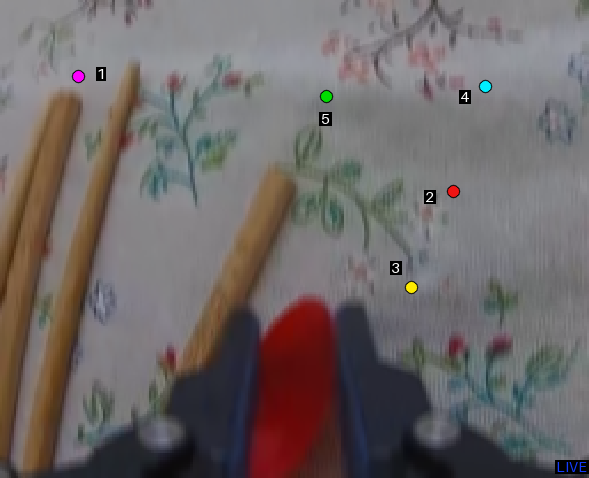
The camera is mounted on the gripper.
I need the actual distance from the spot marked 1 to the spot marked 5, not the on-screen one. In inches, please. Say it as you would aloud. three inches
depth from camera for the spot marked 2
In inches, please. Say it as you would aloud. five inches
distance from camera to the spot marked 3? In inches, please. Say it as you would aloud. five inches
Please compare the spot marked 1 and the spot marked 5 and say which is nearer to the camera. the spot marked 5
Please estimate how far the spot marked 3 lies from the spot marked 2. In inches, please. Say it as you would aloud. one inch
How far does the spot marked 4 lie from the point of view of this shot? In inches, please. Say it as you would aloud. five inches
